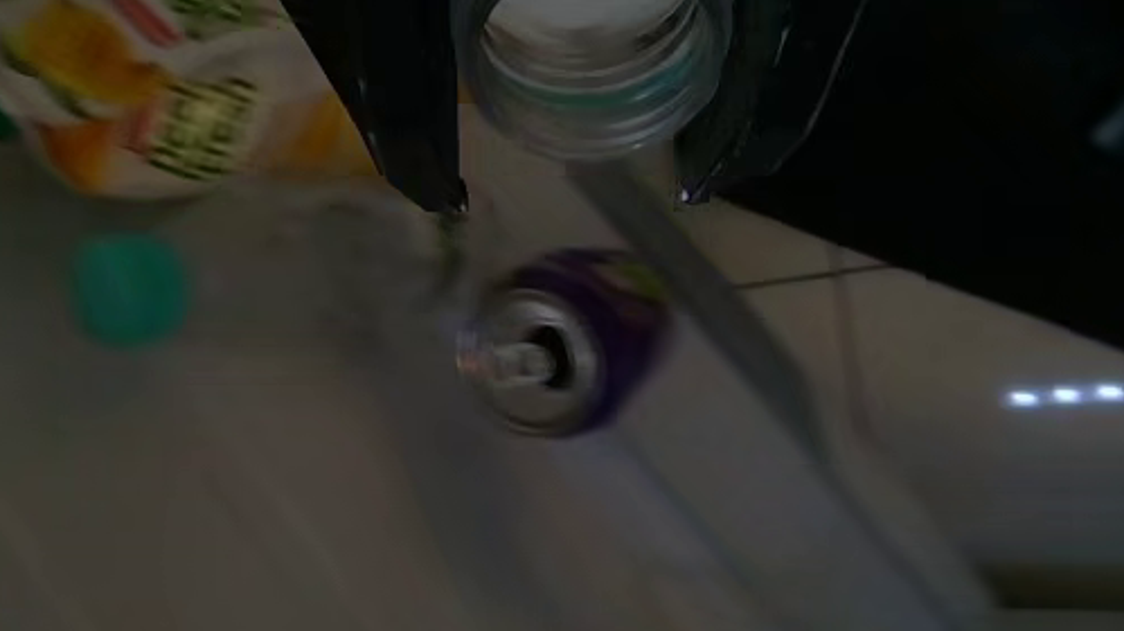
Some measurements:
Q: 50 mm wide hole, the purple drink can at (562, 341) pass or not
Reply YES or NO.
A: NO
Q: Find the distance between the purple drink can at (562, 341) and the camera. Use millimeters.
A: 316 mm
